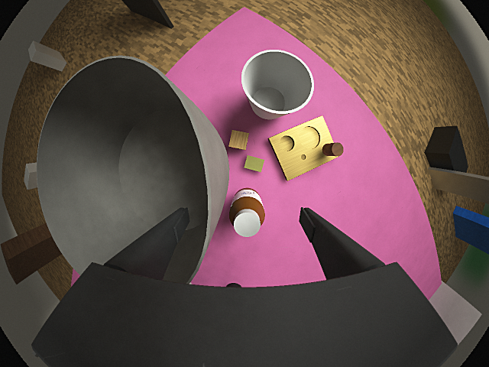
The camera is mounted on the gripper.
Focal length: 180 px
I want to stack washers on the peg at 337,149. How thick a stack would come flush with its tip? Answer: roughly 0.04 metres
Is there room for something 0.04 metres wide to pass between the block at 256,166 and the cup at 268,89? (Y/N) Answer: Y
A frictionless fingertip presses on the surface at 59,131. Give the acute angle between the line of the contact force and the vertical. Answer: roughly 90°
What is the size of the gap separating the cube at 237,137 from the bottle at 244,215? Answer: roughly 0.06 metres
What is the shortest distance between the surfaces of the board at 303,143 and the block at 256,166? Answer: roughly 0.02 metres
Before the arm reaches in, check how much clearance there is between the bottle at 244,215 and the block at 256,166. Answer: roughly 0.03 metres
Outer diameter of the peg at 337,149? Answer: roughly 0.02 metres
